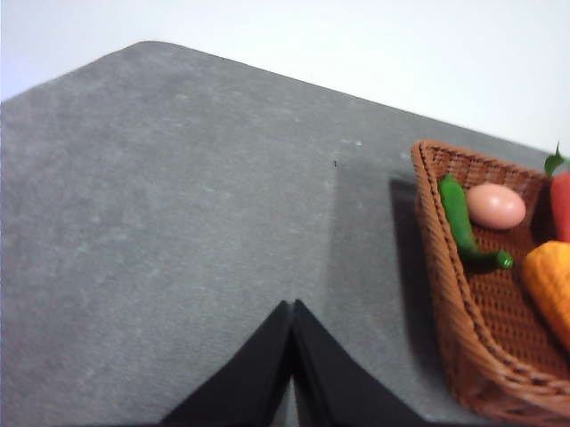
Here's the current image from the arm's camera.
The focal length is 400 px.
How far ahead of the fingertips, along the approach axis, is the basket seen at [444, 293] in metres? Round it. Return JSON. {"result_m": 0.10}
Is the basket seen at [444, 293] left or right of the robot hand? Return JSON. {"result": "right"}
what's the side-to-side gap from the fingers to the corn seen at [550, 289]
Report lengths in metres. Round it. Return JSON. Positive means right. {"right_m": 0.19}
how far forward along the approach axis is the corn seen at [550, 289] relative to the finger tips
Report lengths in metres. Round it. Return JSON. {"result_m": 0.16}
